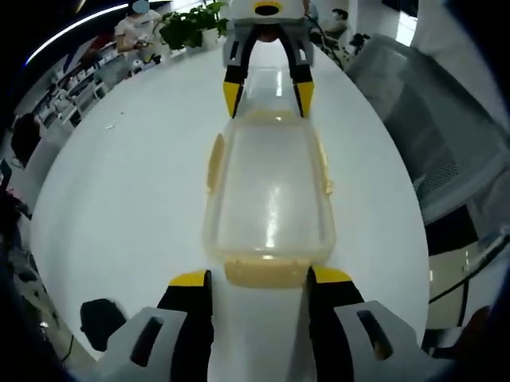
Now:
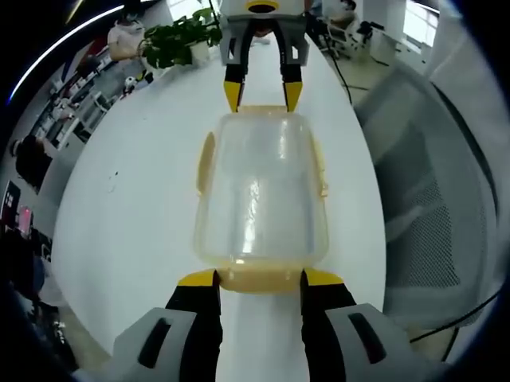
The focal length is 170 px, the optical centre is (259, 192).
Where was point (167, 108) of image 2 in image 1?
[179, 71]
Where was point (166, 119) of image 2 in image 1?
[178, 75]
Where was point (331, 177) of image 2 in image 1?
[332, 97]
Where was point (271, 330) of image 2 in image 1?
[301, 216]
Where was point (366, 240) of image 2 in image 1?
[375, 136]
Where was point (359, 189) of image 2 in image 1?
[358, 106]
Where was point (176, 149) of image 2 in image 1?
[189, 86]
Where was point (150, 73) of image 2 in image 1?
[158, 56]
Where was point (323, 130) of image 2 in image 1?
[321, 77]
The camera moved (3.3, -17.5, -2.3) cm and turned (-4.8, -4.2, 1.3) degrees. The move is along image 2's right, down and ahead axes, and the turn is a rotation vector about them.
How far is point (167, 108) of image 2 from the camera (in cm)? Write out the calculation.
Same point in image 1: (179, 71)
Lens distortion: too large to triangulate
Depth ~ 41.5 cm
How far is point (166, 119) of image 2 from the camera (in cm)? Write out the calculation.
Same point in image 1: (178, 75)
Lens distortion: too large to triangulate
Depth ~ 38.7 cm
